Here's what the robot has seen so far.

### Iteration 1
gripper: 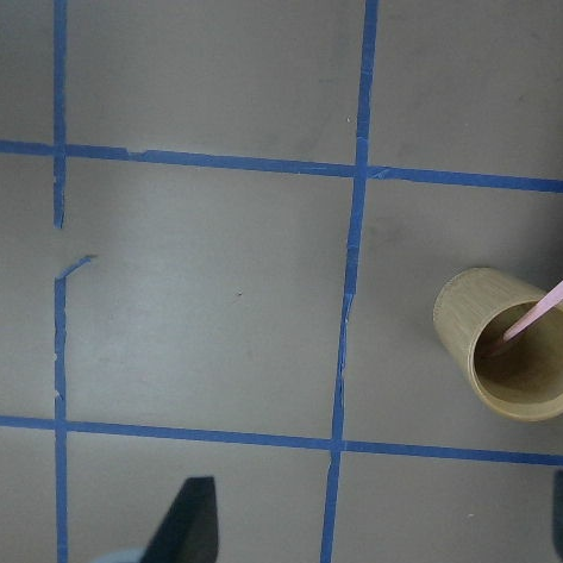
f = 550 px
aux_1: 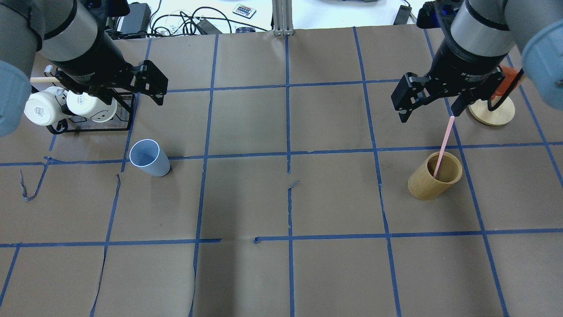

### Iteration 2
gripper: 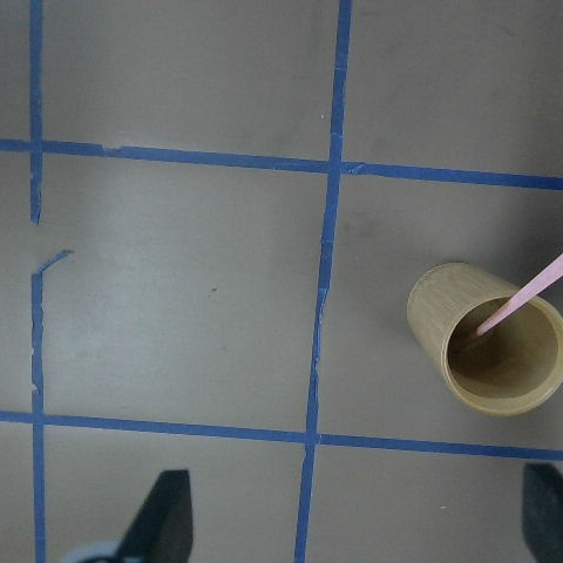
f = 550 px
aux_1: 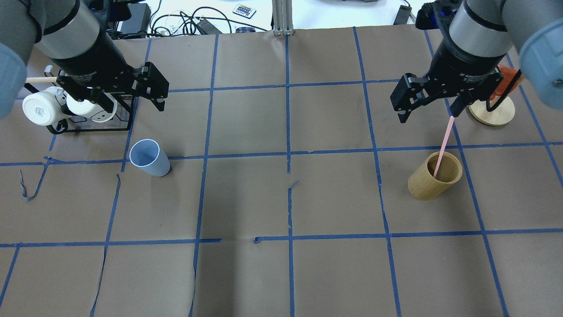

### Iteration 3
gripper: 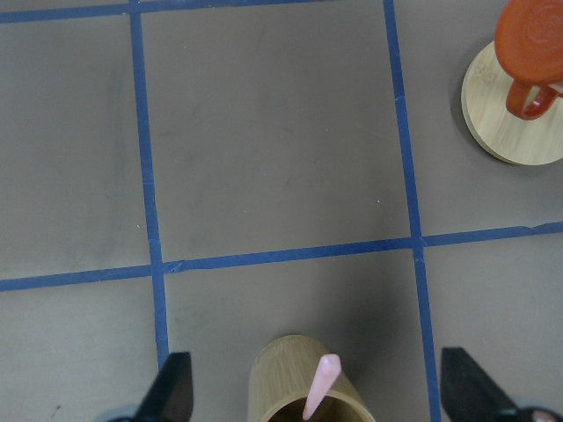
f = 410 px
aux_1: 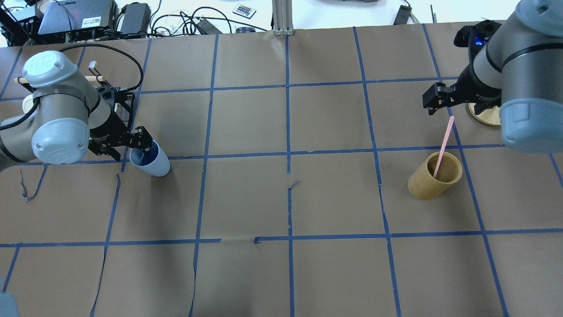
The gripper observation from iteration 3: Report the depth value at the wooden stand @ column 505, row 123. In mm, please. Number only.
376
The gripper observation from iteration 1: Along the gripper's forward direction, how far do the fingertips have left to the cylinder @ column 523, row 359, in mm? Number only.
275
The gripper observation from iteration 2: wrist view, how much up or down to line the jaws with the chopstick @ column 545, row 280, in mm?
up: 44
